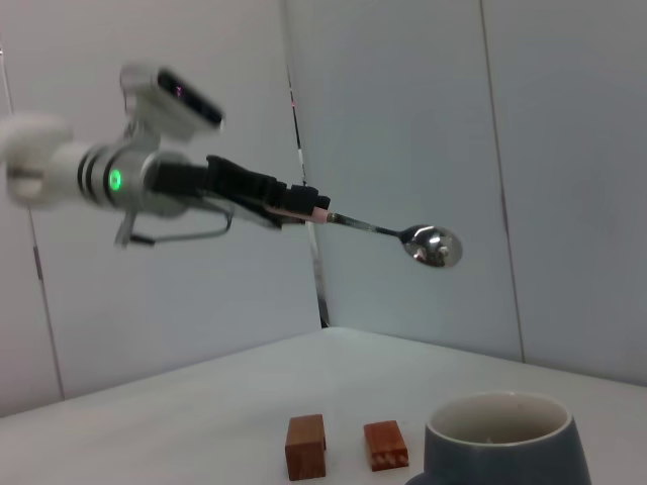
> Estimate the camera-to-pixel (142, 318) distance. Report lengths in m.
0.889 meters
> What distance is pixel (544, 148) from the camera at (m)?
0.643 meters
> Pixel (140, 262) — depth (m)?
0.888 meters
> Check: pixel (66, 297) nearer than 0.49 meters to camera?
No
